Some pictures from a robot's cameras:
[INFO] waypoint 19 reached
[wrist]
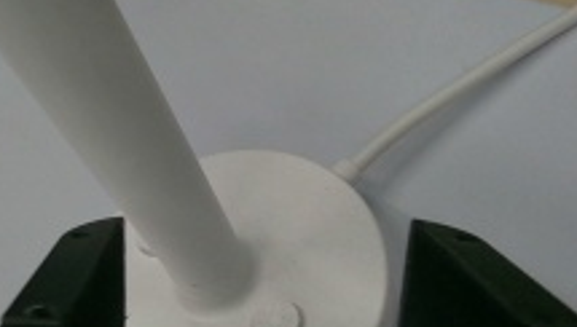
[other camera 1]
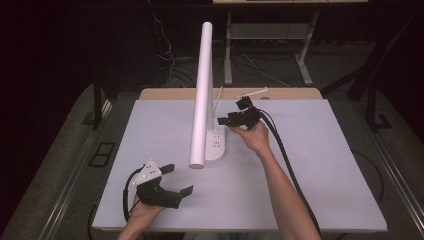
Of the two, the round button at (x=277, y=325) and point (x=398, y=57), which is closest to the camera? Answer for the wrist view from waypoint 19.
the round button at (x=277, y=325)
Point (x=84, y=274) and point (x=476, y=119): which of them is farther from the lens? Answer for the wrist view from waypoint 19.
point (x=476, y=119)
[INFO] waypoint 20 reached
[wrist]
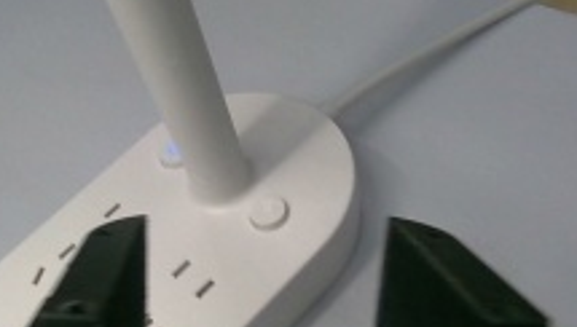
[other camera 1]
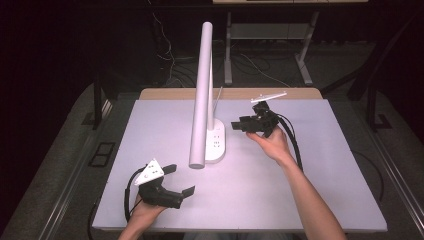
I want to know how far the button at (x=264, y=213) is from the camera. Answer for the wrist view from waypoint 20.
roughly 213 millimeters
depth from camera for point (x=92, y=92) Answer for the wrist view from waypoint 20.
roughly 326 millimeters
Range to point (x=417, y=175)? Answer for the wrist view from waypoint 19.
roughly 223 millimeters
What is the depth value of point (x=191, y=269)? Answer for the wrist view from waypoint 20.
roughly 205 millimeters
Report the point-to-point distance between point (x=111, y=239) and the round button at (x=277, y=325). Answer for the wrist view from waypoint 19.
roughly 74 millimeters
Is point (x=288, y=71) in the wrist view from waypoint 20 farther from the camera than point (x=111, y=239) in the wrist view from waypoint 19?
yes
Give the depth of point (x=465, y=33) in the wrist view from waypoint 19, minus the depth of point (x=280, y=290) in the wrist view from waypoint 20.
65 millimeters
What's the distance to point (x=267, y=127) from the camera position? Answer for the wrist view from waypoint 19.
roughly 253 millimeters
